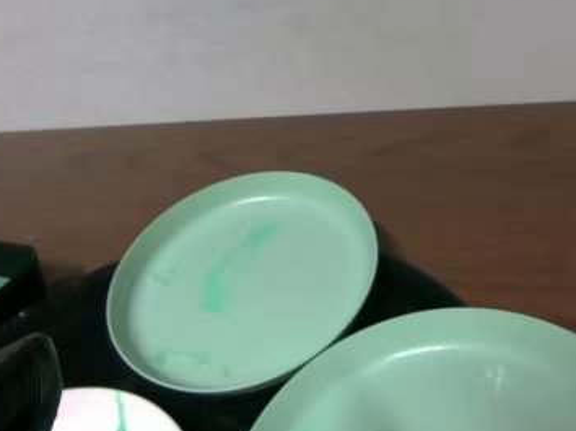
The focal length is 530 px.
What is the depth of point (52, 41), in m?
0.708
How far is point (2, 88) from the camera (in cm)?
77.7
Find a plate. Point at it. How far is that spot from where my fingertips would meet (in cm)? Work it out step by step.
Where the fingertips would meet: pixel (309, 380), depth: about 9.5 cm
Plate: pixel (244, 275), depth: about 36.5 cm
Forward = object depth - fingertip depth = 36.5 - 9.5 = 27.0 cm
Right of the fingertips: about -4.5 cm
Down from the fingertips: about 2.7 cm
Straight-line distance = sqrt(forward^2 + right^2 + down^2) = sqrt(27.0^2 + (-4.5)^2 + 2.7^2) = 27.5 cm
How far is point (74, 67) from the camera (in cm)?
72.0
